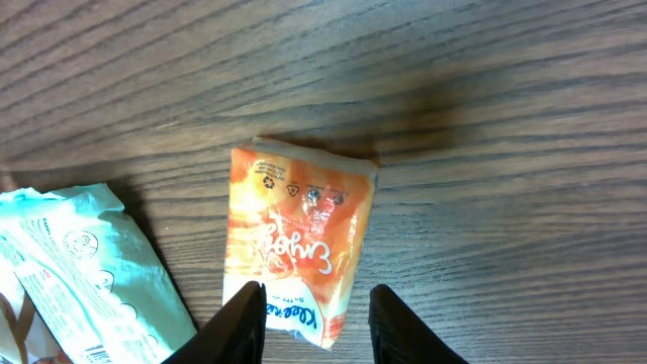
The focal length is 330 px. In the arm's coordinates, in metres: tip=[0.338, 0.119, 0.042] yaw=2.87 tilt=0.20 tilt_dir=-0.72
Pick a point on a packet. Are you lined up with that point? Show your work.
Packet: at (301, 188)
Spot straight below the gripper: (332, 257)
Error right in the image ≈ -0.011 m
Error up in the image ≈ 0.025 m
Image right, in the arm's axes = (cos(yaw), sin(yaw)) = (cos(2.87), sin(2.87)) = (-0.963, 0.268)
Image up, in the arm's axes = (-sin(yaw), cos(yaw)) = (-0.268, -0.963)
Move = error right · image right + error up · image up = -0.011 · (-0.963, 0.268) + 0.025 · (-0.268, -0.963) = (0.004, -0.027) m
New position = tip + move = (0.338, 0.119) + (0.004, -0.027) = (0.342, 0.092) m
Distance to move = √(0.004² + (-0.027)²) = 0.027 m
Lined up (within 0.02 m)? 0.027 ≥ 0.02, so no
